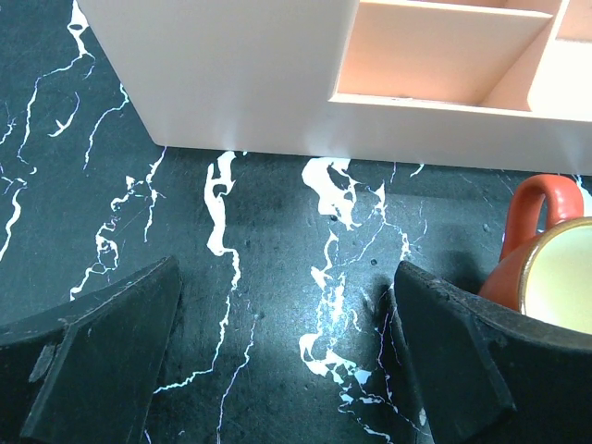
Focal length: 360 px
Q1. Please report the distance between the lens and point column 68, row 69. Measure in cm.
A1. around 19.0 centimetres

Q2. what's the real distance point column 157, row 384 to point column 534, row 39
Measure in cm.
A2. around 20.1 centimetres

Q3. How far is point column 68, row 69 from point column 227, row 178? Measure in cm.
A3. around 10.7 centimetres

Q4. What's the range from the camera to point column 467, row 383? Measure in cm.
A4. around 8.6 centimetres

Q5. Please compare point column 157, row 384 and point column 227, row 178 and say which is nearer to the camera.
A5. point column 157, row 384

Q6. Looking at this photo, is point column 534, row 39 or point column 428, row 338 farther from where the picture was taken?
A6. point column 534, row 39

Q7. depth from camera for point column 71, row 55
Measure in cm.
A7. around 19.3 centimetres

